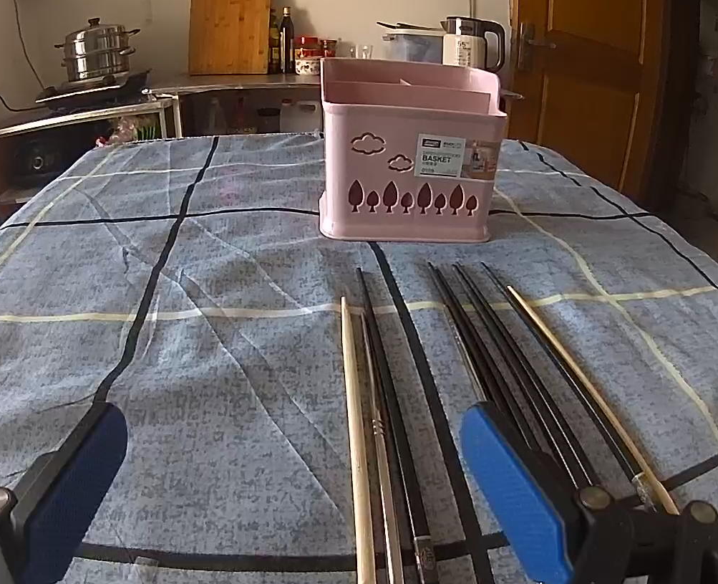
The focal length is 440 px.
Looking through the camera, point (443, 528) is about 15.5 cm away.
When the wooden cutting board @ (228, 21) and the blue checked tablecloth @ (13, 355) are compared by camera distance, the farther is the wooden cutting board.
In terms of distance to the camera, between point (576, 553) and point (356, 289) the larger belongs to point (356, 289).
